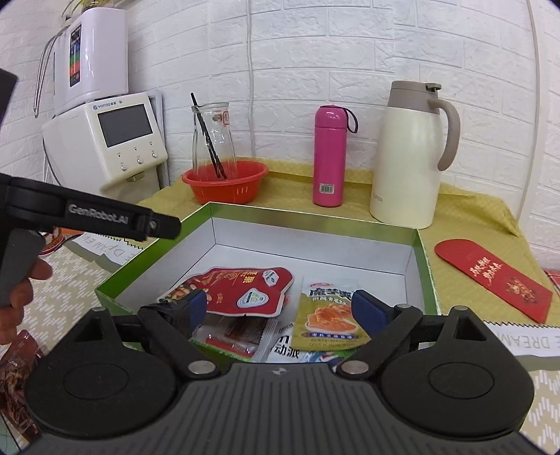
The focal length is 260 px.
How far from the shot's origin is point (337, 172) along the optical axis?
49.5 cm

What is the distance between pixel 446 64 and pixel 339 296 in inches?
19.65

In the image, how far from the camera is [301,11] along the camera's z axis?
1.388 feet

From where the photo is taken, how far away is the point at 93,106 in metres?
0.47

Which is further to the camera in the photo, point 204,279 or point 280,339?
point 204,279

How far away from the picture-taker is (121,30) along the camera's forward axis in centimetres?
47.0

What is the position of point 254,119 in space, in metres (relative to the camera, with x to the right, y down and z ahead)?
(-0.061, -0.260, 0.584)

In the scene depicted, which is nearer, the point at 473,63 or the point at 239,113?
the point at 473,63

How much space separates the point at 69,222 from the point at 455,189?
0.60m

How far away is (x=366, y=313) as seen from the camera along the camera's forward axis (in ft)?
0.38

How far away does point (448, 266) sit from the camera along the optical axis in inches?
12.82

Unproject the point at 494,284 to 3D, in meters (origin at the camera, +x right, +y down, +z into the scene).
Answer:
(0.303, 0.080, 0.271)

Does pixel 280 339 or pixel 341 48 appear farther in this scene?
pixel 341 48

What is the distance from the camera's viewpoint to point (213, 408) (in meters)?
0.04

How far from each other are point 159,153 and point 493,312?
815 mm

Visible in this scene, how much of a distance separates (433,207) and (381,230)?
0.21 meters

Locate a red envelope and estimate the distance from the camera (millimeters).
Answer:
(494, 280), 279 millimeters

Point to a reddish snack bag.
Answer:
[16,382]

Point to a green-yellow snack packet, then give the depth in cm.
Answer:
(327, 315), 22.2 cm

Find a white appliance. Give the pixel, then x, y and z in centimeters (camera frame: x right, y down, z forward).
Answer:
(105, 140), at (-42.9, -21.6, 51.0)

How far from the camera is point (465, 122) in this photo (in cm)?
40.7

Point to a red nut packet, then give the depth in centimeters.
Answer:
[242, 289], 23.8 centimeters
